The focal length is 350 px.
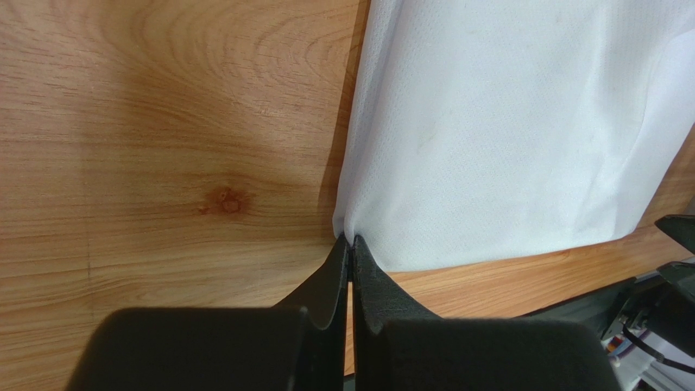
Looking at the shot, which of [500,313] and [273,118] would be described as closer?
[273,118]

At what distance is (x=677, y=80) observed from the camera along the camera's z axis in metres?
0.218

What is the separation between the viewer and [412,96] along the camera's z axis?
0.430ft

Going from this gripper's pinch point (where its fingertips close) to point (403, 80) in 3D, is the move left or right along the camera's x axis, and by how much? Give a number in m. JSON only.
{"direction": "right", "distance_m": 0.019}

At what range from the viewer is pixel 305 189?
132 mm

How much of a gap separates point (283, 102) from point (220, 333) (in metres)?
0.092

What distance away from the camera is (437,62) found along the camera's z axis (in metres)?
0.130

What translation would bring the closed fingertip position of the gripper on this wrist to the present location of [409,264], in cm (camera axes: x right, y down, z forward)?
(2.8, 1.3, 2.2)

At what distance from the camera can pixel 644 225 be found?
12.82 inches

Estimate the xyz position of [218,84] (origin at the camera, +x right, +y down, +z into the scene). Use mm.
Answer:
(-39, -33, 101)

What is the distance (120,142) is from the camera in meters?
0.096

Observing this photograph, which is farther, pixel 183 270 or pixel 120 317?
pixel 183 270

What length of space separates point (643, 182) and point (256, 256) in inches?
10.95

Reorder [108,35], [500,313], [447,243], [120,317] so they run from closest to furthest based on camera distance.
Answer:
[120,317], [108,35], [447,243], [500,313]

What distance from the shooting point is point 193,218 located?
11.6cm

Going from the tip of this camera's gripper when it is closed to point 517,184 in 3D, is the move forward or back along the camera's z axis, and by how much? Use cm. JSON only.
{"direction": "forward", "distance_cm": 3.6}

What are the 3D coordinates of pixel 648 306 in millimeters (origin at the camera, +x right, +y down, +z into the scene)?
(347, 126, 408)

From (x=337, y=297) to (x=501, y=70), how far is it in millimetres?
120

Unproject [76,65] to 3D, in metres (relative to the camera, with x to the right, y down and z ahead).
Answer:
(-0.067, -0.032, 0.085)

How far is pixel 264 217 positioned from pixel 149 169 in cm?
4.1

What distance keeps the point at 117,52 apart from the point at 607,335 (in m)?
0.509

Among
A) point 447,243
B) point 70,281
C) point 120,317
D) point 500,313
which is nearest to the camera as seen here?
point 120,317

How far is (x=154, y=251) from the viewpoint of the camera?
0.376 feet

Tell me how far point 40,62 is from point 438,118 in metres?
0.124

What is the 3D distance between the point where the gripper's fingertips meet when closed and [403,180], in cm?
3.5

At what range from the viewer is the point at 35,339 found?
109 millimetres

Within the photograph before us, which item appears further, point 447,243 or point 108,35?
point 447,243
